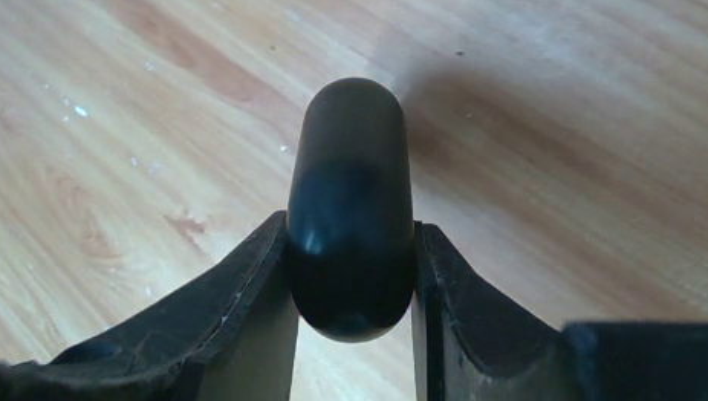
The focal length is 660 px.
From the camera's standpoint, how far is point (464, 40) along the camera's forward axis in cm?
15.5

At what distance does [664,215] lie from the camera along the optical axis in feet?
0.45

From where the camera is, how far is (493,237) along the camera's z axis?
0.16m

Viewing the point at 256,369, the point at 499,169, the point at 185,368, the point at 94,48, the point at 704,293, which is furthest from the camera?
the point at 94,48

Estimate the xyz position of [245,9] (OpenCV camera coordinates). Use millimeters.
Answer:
(-33, -58, 198)

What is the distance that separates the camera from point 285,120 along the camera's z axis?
20.0 cm

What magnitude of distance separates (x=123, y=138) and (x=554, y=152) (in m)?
0.17

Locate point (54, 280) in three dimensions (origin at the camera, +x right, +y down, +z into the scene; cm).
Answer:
(-14.4, 3.8, 32.4)

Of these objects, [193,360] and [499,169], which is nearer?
[193,360]

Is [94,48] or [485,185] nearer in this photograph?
[485,185]

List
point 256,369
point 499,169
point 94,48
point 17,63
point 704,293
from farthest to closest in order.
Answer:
point 17,63
point 94,48
point 499,169
point 704,293
point 256,369

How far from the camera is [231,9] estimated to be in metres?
0.20

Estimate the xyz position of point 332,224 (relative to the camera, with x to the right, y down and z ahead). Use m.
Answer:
(-0.004, 0.004, 0.116)

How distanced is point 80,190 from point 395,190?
0.684ft

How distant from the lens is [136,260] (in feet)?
0.90

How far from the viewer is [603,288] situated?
0.15 m

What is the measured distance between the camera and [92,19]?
25.1cm

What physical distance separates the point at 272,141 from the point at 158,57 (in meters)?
0.06

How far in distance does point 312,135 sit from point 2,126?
0.24 m

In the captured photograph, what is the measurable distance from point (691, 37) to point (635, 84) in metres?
0.01

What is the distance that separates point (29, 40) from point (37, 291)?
12.8cm

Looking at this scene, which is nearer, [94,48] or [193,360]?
[193,360]

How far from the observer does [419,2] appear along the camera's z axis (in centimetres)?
16.0
